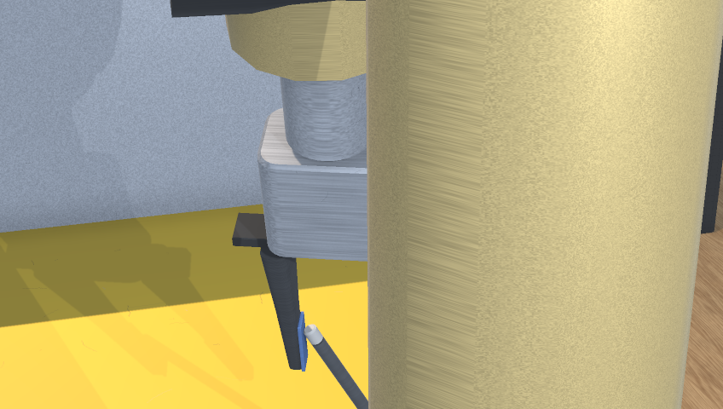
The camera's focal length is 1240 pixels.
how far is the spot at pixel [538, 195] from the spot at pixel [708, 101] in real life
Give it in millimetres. approximately 47mm
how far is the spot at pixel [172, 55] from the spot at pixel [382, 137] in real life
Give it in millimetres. approximately 920mm
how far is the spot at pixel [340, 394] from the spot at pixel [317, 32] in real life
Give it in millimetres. approximately 505mm
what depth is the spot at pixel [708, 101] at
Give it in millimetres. approximately 272mm
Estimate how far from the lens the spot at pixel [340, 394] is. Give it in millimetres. approximately 931mm
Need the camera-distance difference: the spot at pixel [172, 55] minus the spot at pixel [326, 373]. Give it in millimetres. approximately 211mm
